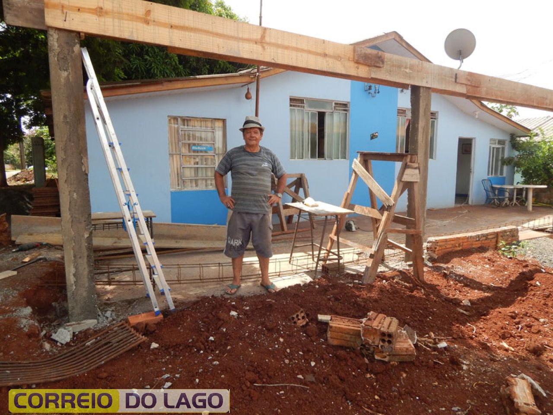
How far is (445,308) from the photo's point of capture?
146 inches

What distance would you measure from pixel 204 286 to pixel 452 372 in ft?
8.75

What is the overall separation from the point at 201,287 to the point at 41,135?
79.4 feet

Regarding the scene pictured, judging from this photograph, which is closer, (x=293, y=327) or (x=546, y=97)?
(x=293, y=327)

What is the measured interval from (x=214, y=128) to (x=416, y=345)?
6446 millimetres

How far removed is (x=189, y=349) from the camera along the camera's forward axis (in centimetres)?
276

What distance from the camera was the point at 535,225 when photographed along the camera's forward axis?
9.02m

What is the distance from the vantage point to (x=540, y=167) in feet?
44.7

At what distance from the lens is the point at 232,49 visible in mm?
3375

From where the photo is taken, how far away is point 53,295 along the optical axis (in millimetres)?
3719

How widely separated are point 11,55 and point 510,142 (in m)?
17.2

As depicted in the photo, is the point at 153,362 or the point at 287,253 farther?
the point at 287,253

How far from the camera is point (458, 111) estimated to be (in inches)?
476

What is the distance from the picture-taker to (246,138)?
3783 mm

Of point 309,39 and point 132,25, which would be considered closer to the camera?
point 132,25

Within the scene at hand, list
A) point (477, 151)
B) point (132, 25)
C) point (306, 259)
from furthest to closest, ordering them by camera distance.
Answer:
point (477, 151)
point (306, 259)
point (132, 25)

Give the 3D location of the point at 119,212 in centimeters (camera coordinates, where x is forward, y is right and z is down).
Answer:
(645, -286, 8)

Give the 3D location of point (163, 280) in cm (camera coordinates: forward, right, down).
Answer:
(315, -100, 65)

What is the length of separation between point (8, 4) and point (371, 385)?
3858mm

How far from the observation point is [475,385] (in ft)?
8.34

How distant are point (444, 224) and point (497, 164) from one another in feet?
22.5

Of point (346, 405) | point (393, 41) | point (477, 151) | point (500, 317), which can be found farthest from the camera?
point (477, 151)

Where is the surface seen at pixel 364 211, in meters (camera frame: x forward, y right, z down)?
(4.55, 1.13, 0.05)
